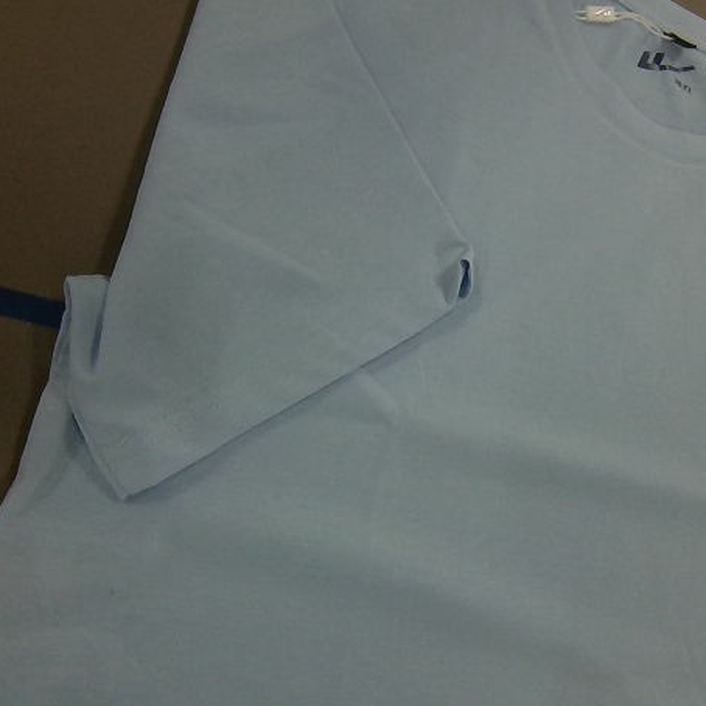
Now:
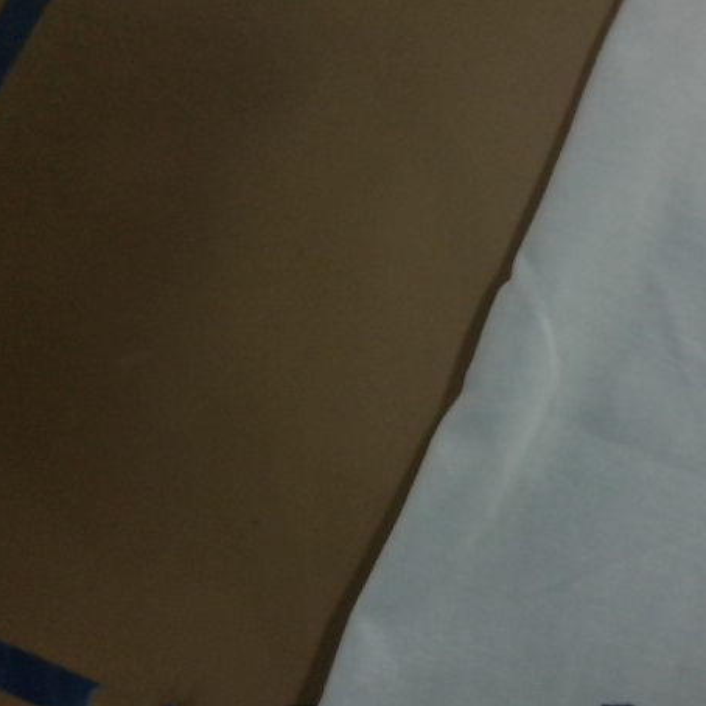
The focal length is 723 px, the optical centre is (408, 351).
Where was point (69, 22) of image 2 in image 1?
out of view
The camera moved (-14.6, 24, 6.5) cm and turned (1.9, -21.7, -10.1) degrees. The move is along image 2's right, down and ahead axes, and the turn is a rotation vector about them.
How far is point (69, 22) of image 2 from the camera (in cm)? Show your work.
Match in image 1: out of view, so can't triangulate
Estimated depth ≈ 19.0 cm
